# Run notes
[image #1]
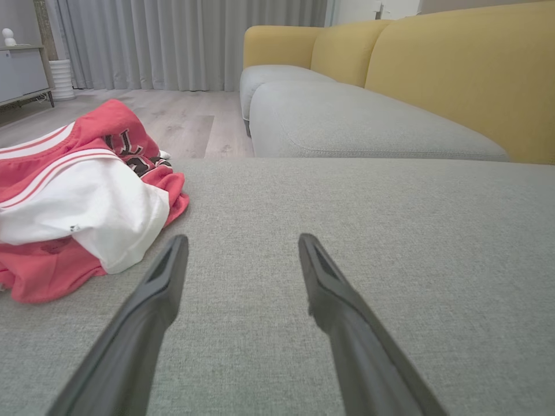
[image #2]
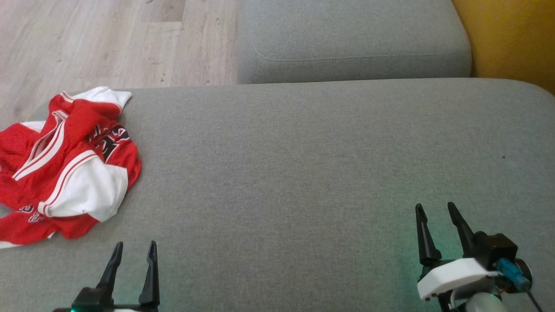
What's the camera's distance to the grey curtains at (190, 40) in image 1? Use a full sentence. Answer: The grey curtains at (190, 40) in image 1 is at a depth of 3.19 m.
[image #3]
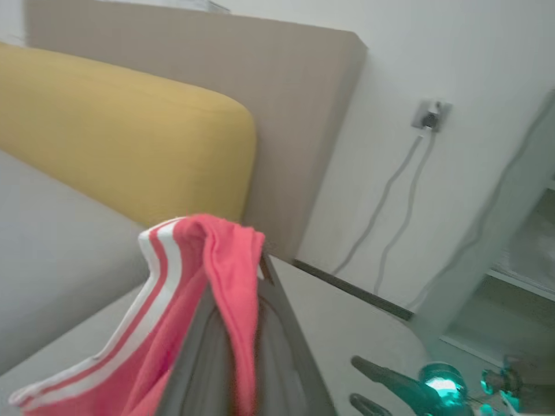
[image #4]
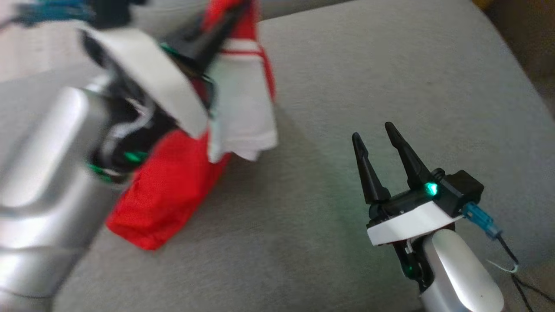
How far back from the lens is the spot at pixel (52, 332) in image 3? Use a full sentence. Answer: The distance from the camera to the spot at pixel (52, 332) in image 3 comes out to 0.42 m.
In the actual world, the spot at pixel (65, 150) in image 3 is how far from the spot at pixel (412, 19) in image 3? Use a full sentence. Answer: The distance from the spot at pixel (65, 150) in image 3 to the spot at pixel (412, 19) in image 3 is 1.13 m.
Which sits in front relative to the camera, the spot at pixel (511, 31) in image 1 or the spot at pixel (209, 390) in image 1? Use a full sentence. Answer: Of the spot at pixel (511, 31) in image 1 and the spot at pixel (209, 390) in image 1, the camera is closer to the spot at pixel (209, 390) in image 1.
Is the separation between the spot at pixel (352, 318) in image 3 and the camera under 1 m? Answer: yep
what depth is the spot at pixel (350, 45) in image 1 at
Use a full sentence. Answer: The range from the camera to the spot at pixel (350, 45) in image 1 is 1.82 m.
